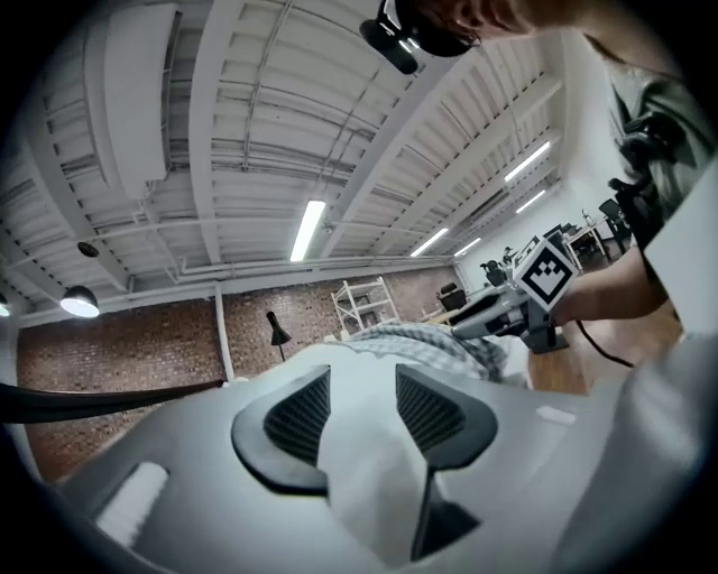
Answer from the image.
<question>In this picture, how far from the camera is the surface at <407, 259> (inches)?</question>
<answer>It's 191.1 inches away.</answer>
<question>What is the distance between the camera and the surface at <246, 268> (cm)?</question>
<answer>I'd estimate 250.6 centimeters.</answer>
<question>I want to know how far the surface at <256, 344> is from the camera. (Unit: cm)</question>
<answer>240.1 centimeters from the camera.</answer>
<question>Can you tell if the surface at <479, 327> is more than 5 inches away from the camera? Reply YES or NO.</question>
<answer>YES</answer>
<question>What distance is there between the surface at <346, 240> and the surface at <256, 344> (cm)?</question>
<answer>roughly 265.4 centimeters</answer>
